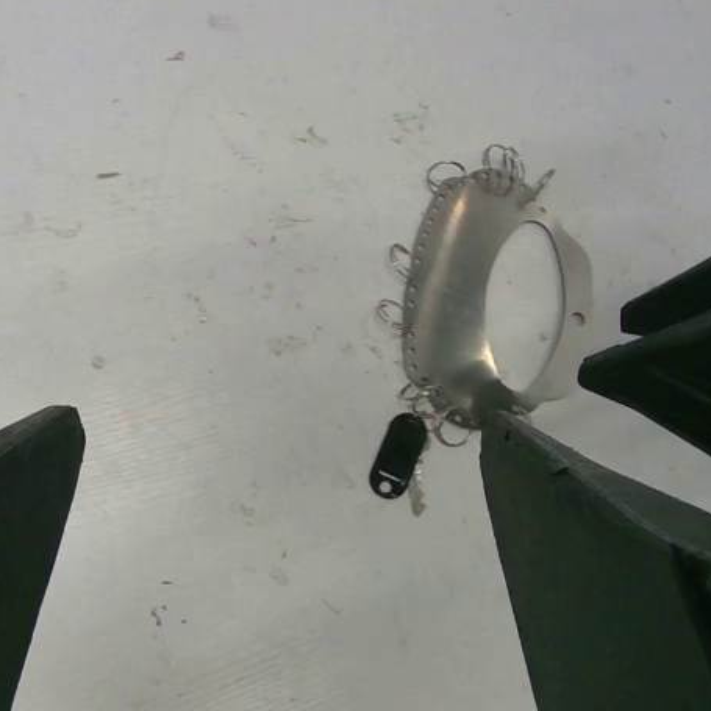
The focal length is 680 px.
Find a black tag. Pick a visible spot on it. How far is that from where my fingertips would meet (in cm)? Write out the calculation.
Where the fingertips would meet: pixel (279, 421), depth ≈ 14.9 cm
Black tag: pixel (405, 436), depth ≈ 37.2 cm
Ahead = object depth - fingertip depth = 37.2 - 14.9 = 22.3 cm
Right of the fingertips ≈ 6.2 cm
Down from the fingertips ≈ 3.4 cm
Total distance = √(ahead² + right² + down²) = √(22.3² + 6.2² + 3.4²) = 23.4 cm
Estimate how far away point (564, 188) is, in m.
0.445
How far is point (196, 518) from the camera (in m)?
0.342
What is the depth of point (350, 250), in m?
0.401
